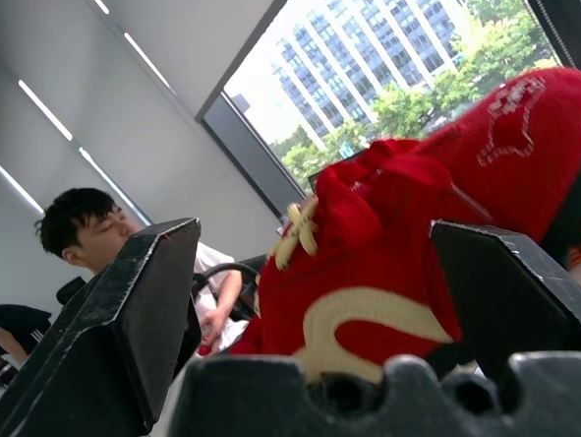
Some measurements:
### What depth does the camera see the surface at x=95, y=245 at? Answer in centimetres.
Estimated at 92.9 centimetres.

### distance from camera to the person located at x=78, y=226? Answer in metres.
Depth: 0.923 metres.

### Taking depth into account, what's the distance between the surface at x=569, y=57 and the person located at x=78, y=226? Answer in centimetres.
Around 108.6 centimetres, point to point.

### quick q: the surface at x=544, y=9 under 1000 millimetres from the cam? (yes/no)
yes

